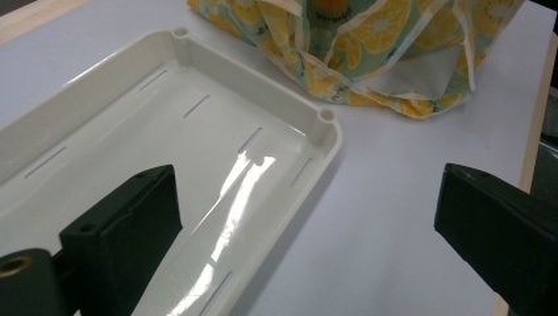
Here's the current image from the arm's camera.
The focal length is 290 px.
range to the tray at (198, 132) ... 10.3 inches
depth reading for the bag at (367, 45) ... 9.9 inches
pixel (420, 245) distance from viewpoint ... 9.2 inches
